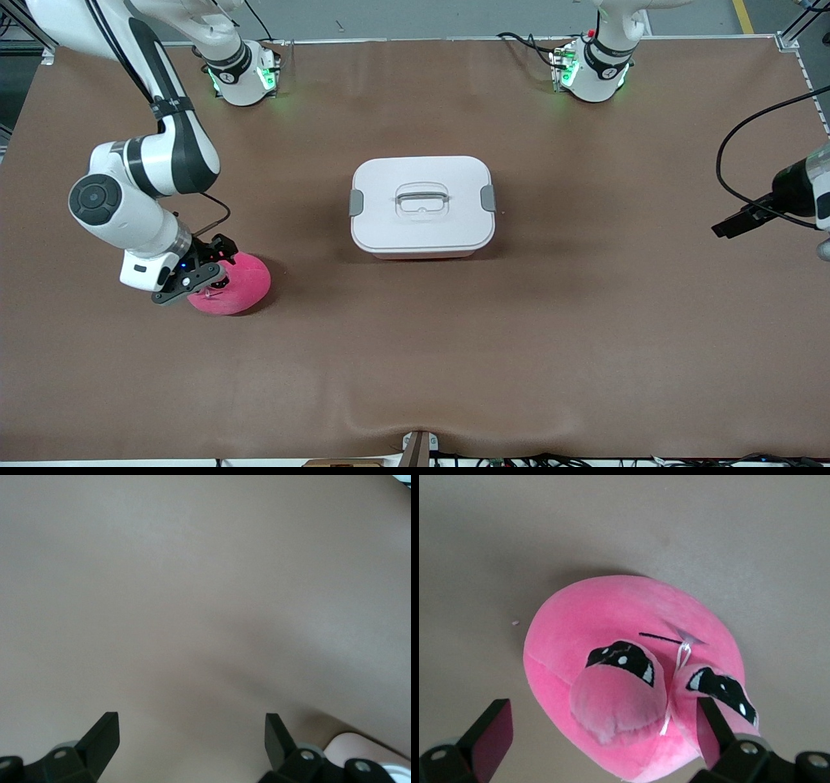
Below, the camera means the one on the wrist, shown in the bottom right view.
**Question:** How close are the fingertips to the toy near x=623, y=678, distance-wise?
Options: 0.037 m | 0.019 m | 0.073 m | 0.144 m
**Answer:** 0.019 m

